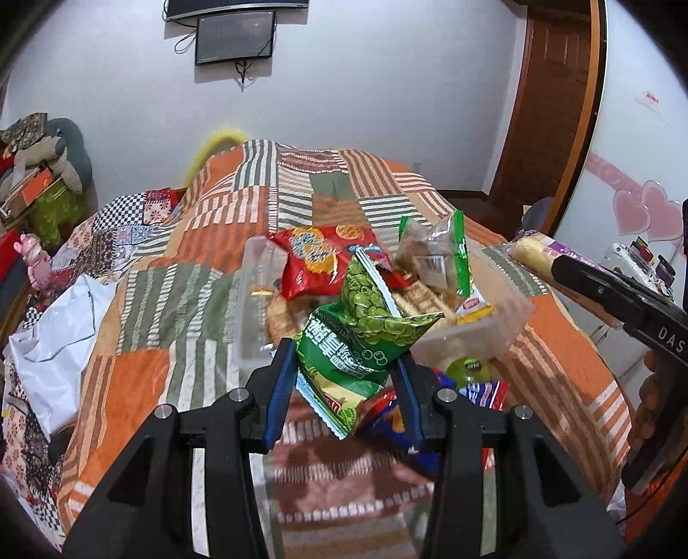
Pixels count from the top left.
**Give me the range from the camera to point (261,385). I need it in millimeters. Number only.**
82

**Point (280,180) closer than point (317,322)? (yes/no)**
No.

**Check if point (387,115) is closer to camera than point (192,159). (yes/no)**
No.

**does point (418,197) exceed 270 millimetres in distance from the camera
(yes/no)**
Yes.

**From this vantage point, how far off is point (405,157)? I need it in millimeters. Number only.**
1666

